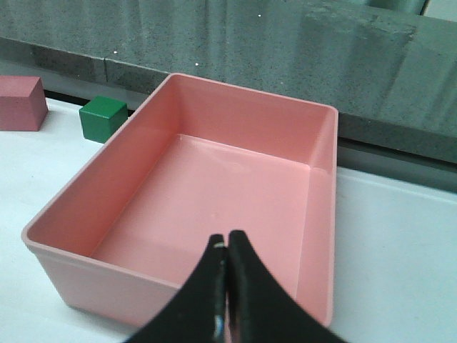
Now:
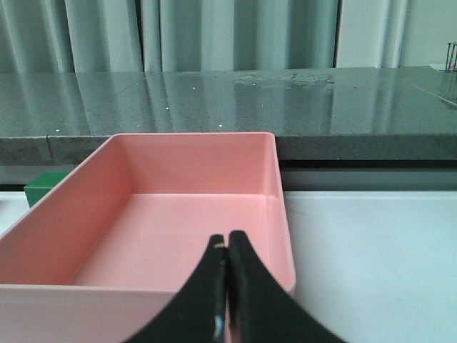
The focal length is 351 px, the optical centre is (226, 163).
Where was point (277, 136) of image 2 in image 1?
[341, 113]
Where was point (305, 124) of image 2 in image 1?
[374, 101]
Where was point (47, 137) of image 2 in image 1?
[105, 59]
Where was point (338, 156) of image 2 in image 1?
[399, 146]
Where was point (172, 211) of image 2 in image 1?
[216, 164]
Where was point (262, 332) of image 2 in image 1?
on the gripper
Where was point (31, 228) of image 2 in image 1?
[89, 179]
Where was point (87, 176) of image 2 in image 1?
[142, 123]
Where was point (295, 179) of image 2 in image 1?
[346, 156]
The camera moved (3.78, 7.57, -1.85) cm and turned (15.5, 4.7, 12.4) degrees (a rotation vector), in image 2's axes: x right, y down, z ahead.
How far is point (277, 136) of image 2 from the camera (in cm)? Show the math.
Same point in image 1: (341, 113)
Lens distortion: small
Corrected for the turn = (341, 113) rotated by (-15.5, -4.7, -12.4) degrees = (306, 188)
Parallax in y = 188 - 136 = 52 px
Pixels from centre = 188 - 163 = 25 px
Depth = (focal length × move down - pixels from centre × move ahead) / parallax = (351 × 7.57 - 25 × (-1.85)) / 52 = (2657.07 - (-46.25)) / 52 = 2703.32 / 52 = 52.0 cm
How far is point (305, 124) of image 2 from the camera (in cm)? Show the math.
Same point in image 1: (374, 101)
Lens distortion: small
Corrected for the turn = (374, 101) rotated by (-15.5, -4.7, -12.4) degrees = (333, 171)
Parallax in y = 171 - 124 = 47 px
Pixels from centre = 171 - 163 = 8 px
Depth = (focal length × move down - pixels from centre × move ahead) / parallax = (351 × 7.57 - 8 × (-1.85)) / 47 = (2657.07 - (-14.8)) / 47 = 2671.87 / 47 = 56.8 cm
